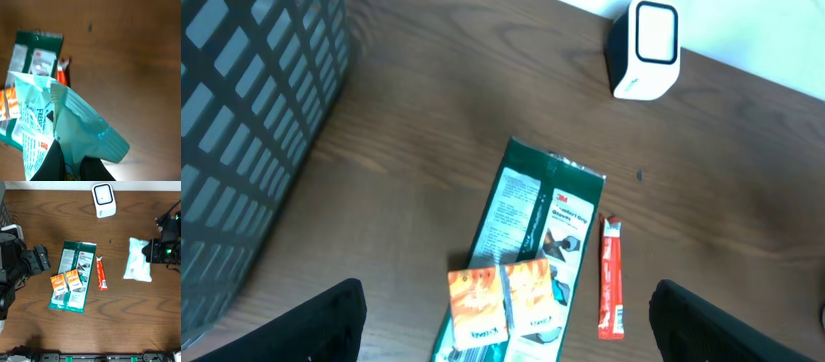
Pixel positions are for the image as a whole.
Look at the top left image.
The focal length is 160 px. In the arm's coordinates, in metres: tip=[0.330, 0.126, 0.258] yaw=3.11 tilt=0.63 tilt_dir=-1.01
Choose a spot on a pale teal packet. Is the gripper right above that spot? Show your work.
Pale teal packet: pixel (65, 120)
Where the gripper would land: (117, 116)
Gap right in the picture ≈ 0.003 m
Gap up in the picture ≈ 0.018 m (as if seen from straight overhead; perspective puts the point's pixel below the landing spot)
Picture right, in the arm's axes = (cos(yaw), sin(yaw)) = (cos(3.11), sin(3.11)) = (-1.000, 0.032)
Picture up, in the arm's axes = (-sin(yaw), cos(yaw)) = (-0.032, -1.000)
Move = gap right * picture right + gap up * picture up = 0.003 * (-1.000, 0.032) + 0.018 * (-0.032, -1.000) = (-0.004, -0.018) m
Goal = tip + move = (0.330, 0.126) + (-0.004, -0.018) = (0.326, 0.108) m
Distance to move = sqrt((-0.004)^2 + (-0.018)^2) = 0.018 m
Lined up (within 0.02 m)? 0.018 < 0.02, so yes
